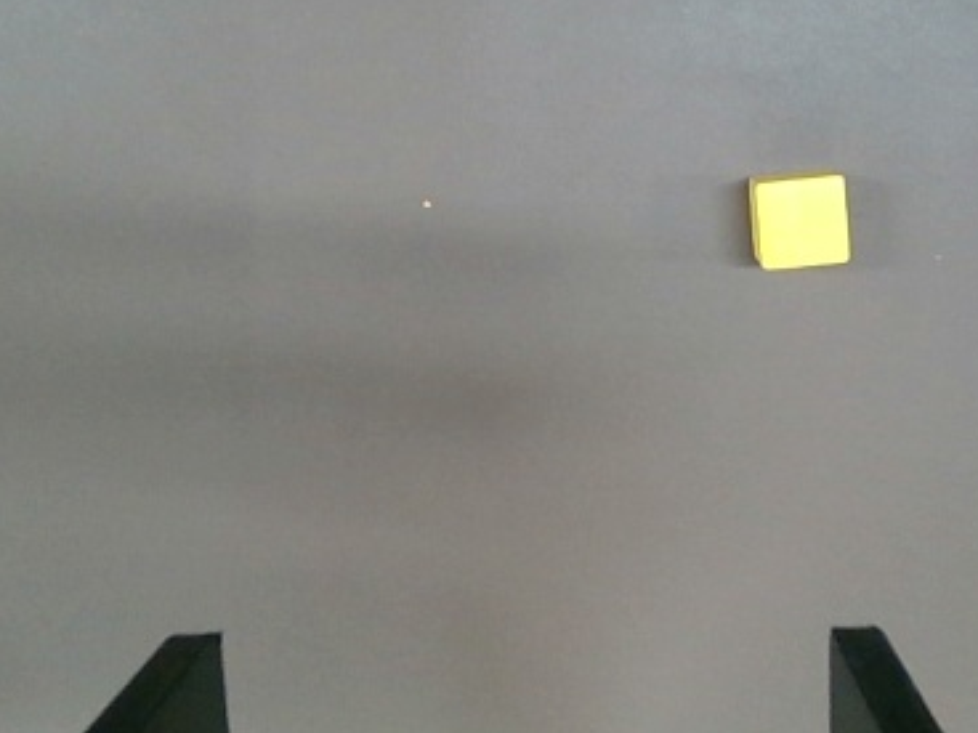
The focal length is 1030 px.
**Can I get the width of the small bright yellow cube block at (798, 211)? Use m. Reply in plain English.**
Measured across, the small bright yellow cube block at (798, 211) comes to 0.053m.

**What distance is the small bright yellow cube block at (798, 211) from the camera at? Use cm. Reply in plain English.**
The camera is separated from the small bright yellow cube block at (798, 211) by 57.0cm.

